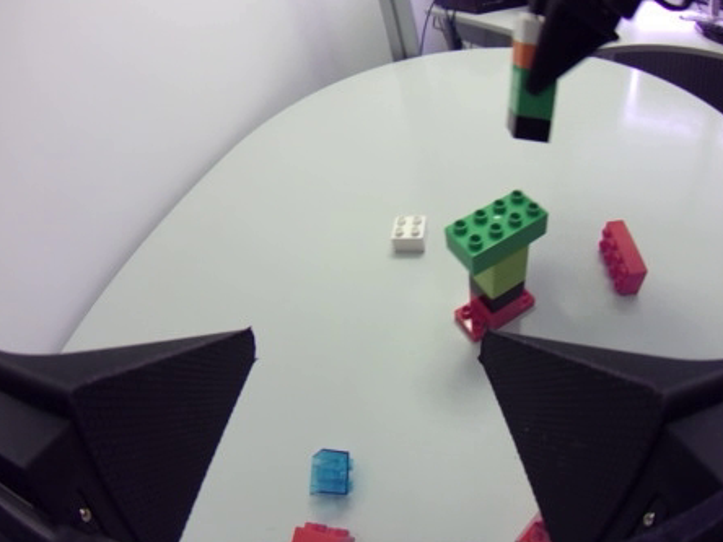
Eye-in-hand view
Need the closer of the surface at (x=93, y=231) and the white brick at pixel (x=411, y=233) to the camera. Answer: The white brick at pixel (x=411, y=233)
Okay, the surface at (x=536, y=461) versus the surface at (x=378, y=493): which one's closer to the camera? Answer: The surface at (x=536, y=461)
What is the depth value of the surface at (x=419, y=469)? Measure in millimetres. Answer: 229 mm
What's the depth to the surface at (x=342, y=231)? Measure in millimetres. Answer: 407 mm
depth from camera for the surface at (x=150, y=184)
Measure in millimetres. Answer: 530 mm
Please estimate how far the white brick at pixel (x=411, y=233) lies from the surface at (x=419, y=469). Measure in millimetres. Answer: 212 mm
